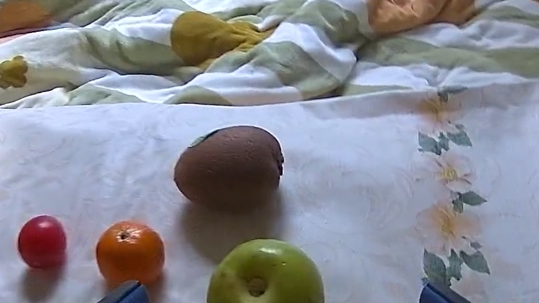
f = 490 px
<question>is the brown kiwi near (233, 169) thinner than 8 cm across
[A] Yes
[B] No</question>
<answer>[A] Yes</answer>
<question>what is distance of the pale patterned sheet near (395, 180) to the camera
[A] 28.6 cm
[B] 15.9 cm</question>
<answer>[A] 28.6 cm</answer>
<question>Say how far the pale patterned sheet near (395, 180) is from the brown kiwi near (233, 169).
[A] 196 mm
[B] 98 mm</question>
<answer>[B] 98 mm</answer>
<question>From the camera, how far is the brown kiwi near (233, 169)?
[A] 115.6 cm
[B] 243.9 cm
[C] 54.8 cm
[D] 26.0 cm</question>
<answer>[D] 26.0 cm</answer>
